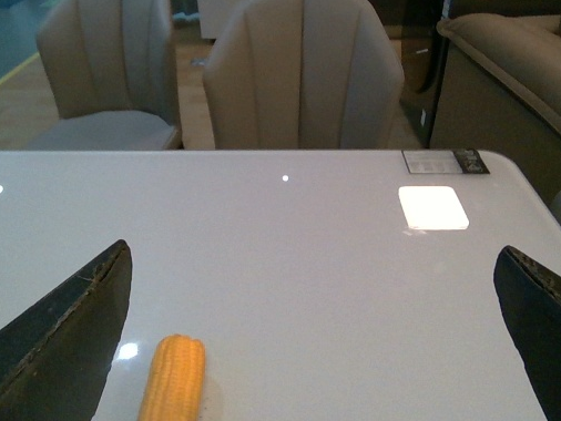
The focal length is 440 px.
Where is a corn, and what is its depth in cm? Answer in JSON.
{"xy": [173, 376], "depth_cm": 38.5}
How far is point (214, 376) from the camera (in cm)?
43.7
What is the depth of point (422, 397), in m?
0.432
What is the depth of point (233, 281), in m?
0.558
